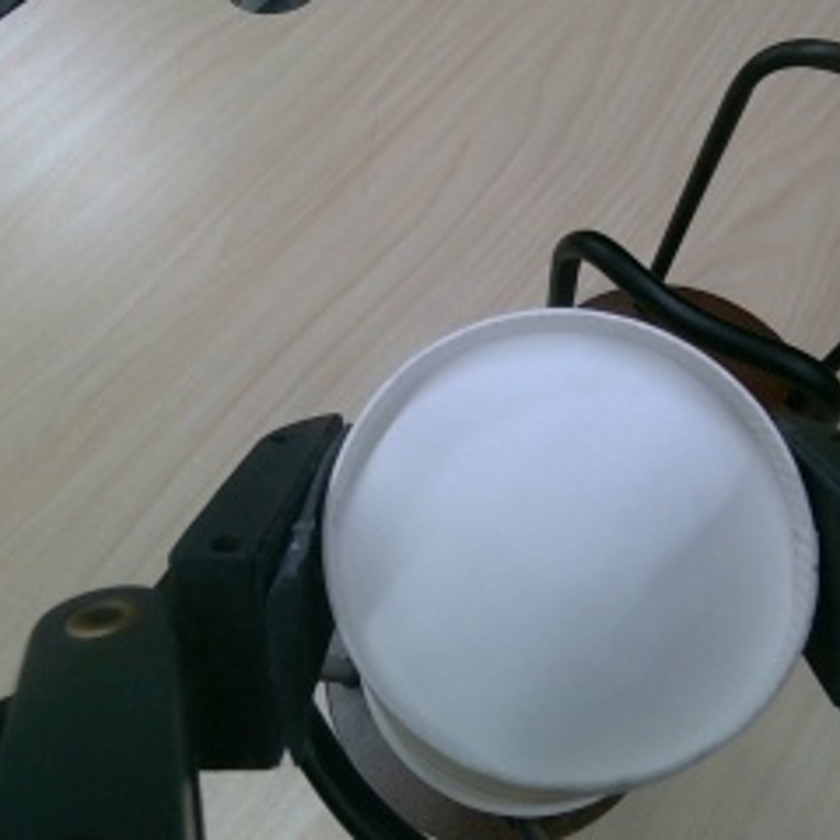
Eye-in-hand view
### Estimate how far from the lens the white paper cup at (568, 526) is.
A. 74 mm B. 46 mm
A.

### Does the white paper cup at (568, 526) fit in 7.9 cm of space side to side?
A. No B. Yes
B.

